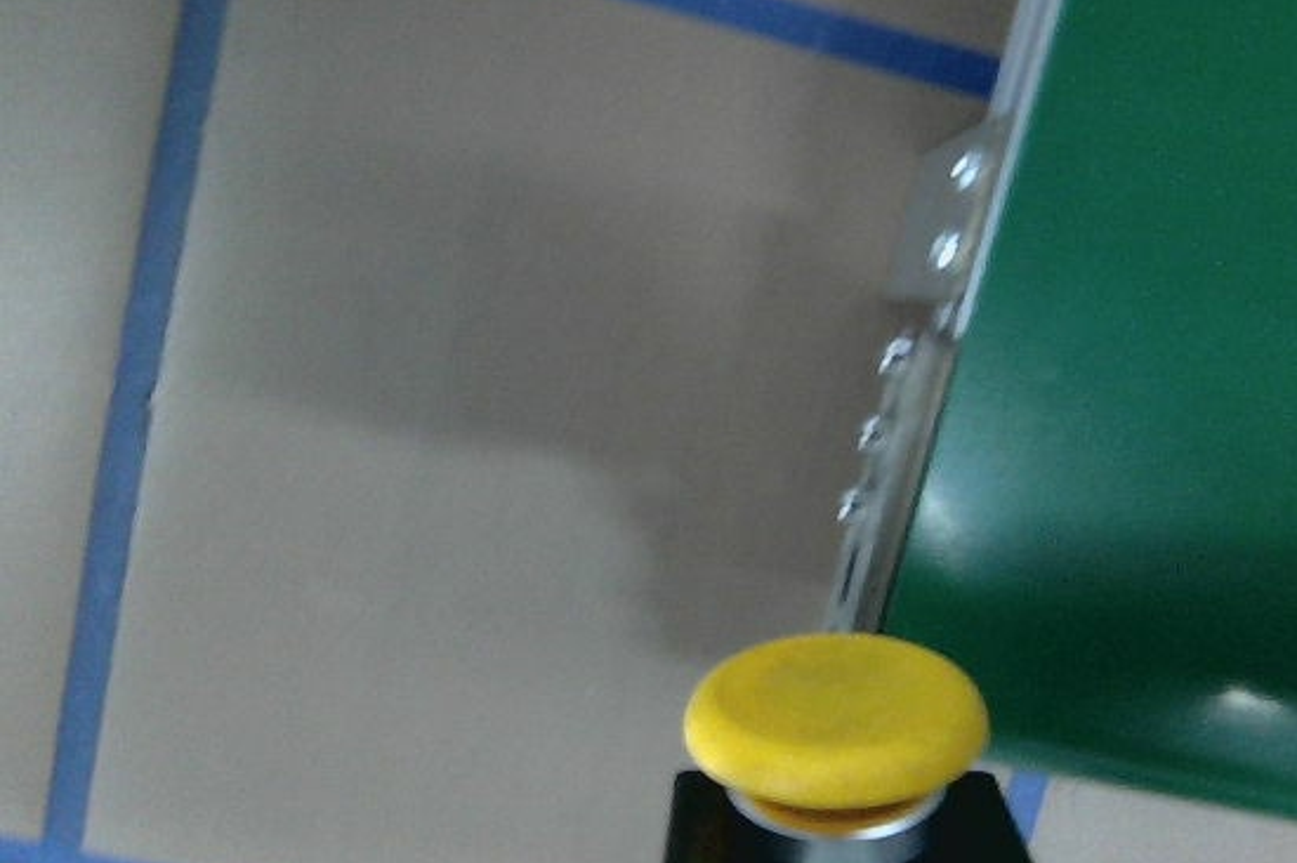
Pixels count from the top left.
| the yellow-capped button width (real) | 4 cm. |
